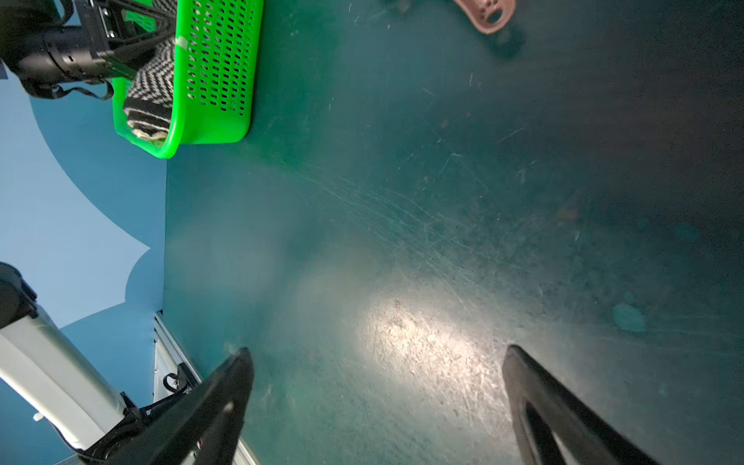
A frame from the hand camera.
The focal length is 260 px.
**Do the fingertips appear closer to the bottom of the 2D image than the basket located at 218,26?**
yes

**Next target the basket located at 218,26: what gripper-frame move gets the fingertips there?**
17 cm to the left, 14 cm up and 28 cm forward

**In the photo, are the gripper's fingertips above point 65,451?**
yes

